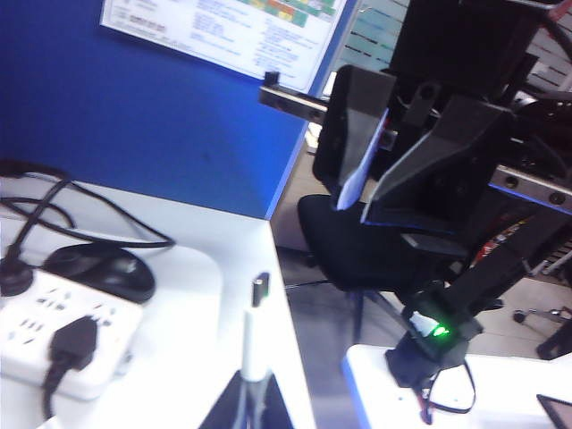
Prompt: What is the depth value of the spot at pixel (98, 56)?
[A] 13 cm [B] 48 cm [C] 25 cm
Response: [B] 48 cm

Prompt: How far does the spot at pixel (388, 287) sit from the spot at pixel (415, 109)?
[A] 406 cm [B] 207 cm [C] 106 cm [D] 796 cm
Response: [C] 106 cm

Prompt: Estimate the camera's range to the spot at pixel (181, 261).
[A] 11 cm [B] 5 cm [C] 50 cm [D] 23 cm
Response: [C] 50 cm

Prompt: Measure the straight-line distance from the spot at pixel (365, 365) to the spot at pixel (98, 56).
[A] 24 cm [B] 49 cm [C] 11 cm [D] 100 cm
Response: [B] 49 cm

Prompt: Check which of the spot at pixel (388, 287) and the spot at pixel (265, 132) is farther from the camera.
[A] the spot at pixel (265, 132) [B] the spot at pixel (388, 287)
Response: [B] the spot at pixel (388, 287)

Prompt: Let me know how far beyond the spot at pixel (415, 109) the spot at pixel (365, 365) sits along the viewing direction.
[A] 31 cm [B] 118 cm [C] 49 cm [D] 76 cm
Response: [A] 31 cm

